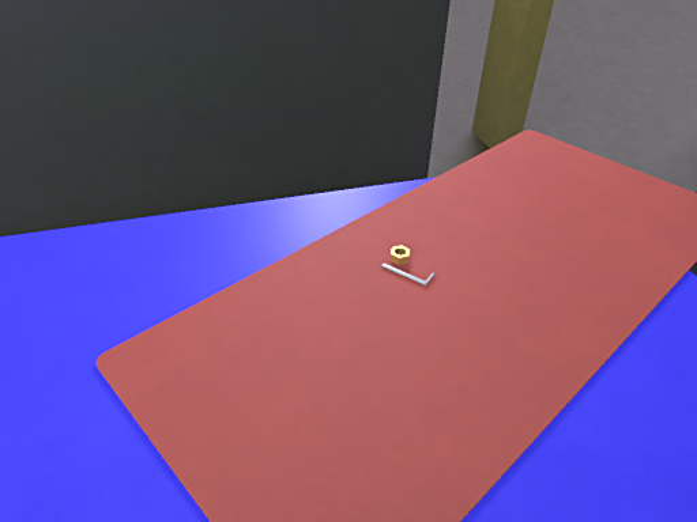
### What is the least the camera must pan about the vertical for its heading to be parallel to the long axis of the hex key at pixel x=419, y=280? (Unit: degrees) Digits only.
57

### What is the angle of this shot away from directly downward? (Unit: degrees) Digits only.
51

